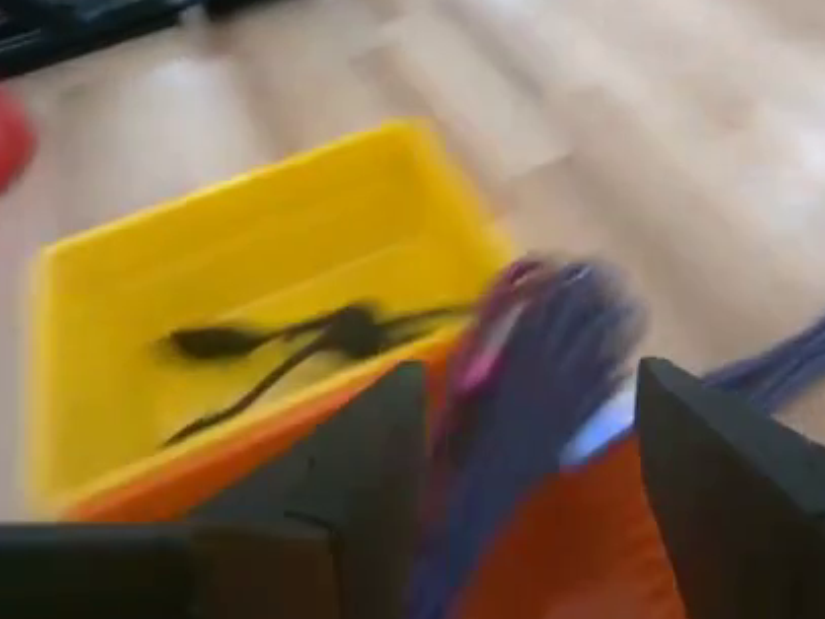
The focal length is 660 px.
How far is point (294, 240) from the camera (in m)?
0.277
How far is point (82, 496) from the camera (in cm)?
17.0
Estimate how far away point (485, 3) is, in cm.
48.0
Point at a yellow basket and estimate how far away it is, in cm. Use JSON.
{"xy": [349, 226], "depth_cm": 28.4}
